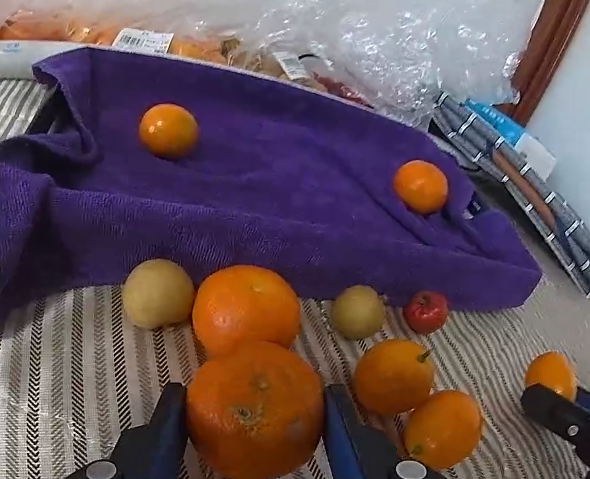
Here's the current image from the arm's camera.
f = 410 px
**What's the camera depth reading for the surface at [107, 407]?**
Estimated at 11.4 cm.

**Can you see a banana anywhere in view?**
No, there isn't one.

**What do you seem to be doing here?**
I seem to be picking up or moving a large orange citrus fruit with my gripper.

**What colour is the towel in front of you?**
Purple.

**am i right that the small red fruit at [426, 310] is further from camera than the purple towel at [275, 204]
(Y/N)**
N.

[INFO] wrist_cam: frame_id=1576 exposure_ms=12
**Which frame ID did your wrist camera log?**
My wrist camera logged frame ID 1576.

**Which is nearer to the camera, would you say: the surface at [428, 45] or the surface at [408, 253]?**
Pretty sure it's the surface at [408, 253].

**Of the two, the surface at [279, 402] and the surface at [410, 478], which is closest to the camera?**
The surface at [410, 478] is in front.

